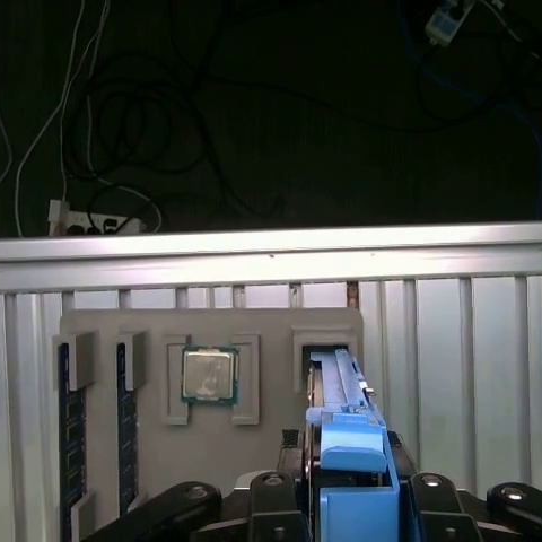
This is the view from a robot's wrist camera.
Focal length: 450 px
Which has fewer pixel columns between it and the image's left edge: the disk or the processor chip near (210, 376)?
The processor chip
Viewing this photo the right way up, on which side of the disk does the processor chip near (210, 376) appear: right or left?
Left
Would it be incorrect to say the disk sits farther from the lens than the processor chip near (210, 376)?
Yes
